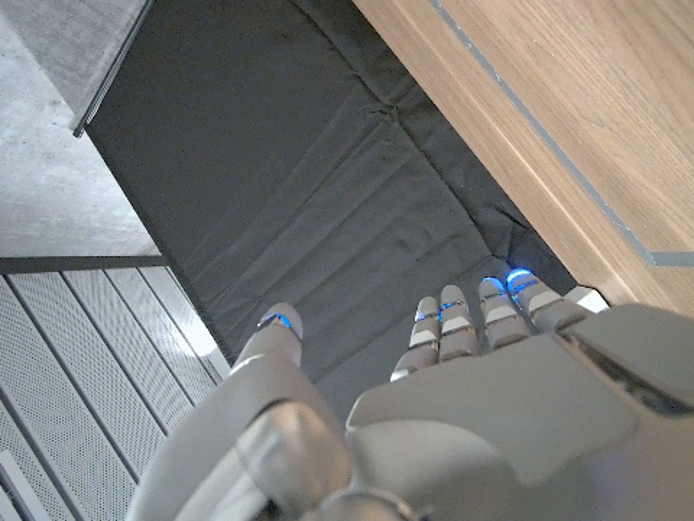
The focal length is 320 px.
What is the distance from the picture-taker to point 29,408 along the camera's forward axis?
114.8 cm

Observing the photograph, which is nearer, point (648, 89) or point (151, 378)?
point (648, 89)

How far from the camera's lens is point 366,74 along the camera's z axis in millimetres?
787

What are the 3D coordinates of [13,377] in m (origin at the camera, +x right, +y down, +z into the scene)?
(-1.141, 0.372, 1.177)

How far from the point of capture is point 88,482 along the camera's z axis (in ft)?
3.694

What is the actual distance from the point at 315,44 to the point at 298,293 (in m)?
0.589

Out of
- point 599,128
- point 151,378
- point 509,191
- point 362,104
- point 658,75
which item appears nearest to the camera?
point 658,75

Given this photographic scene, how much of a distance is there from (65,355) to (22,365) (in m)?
0.132

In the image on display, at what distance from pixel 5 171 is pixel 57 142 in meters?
0.174

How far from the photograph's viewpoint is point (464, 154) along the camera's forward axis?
2.368 ft

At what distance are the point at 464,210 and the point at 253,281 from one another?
60.5 centimetres

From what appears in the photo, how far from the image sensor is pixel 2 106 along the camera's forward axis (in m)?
1.027

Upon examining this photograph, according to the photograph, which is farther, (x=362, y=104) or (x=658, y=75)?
(x=362, y=104)

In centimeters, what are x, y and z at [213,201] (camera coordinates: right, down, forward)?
(-39.1, -15.7, 98.8)

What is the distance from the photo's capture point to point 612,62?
0.228 m

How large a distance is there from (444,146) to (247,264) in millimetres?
608

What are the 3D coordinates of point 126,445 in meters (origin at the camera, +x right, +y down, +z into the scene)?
(-0.854, 0.664, 1.288)

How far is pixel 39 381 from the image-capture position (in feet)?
4.009

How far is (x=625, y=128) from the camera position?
0.253 m

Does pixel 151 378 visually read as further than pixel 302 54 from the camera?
Yes

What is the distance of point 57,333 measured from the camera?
1.375m

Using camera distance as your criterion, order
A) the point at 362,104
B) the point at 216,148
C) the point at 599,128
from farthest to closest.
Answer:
the point at 216,148, the point at 362,104, the point at 599,128

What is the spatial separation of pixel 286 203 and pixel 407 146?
1.149 ft
